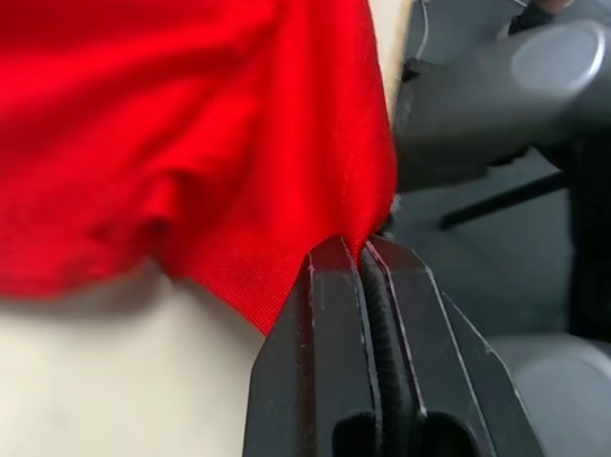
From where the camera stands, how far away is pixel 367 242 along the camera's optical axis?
86 mm

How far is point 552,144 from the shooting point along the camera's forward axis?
377mm

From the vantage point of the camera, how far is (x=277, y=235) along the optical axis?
0.116 metres

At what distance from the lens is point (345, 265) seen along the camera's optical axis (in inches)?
3.02

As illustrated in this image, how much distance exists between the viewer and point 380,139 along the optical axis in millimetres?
109

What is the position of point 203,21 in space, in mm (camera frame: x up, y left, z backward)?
(61, 30, -149)

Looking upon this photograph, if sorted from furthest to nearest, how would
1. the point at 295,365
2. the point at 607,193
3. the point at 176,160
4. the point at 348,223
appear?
the point at 607,193
the point at 176,160
the point at 348,223
the point at 295,365

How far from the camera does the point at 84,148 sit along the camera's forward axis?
0.130 metres

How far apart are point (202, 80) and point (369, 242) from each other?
0.279ft

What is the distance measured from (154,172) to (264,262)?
3.8 centimetres

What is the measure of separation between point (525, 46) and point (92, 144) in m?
0.325

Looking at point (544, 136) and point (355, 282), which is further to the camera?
point (544, 136)

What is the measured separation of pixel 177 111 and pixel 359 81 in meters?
0.052

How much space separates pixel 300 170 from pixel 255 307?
0.107 feet

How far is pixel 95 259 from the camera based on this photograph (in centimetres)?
12.1

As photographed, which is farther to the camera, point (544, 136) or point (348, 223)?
point (544, 136)

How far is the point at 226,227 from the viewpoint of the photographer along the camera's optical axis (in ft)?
0.419

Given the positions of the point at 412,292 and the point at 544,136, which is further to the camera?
the point at 544,136

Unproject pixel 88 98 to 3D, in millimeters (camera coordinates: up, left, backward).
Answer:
(34, 57, -134)

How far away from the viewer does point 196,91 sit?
0.473ft

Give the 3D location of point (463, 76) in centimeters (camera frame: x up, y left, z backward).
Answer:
(11.6, -12.0, -39.0)

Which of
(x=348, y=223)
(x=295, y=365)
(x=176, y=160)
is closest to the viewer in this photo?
(x=295, y=365)

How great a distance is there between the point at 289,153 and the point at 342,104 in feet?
0.059
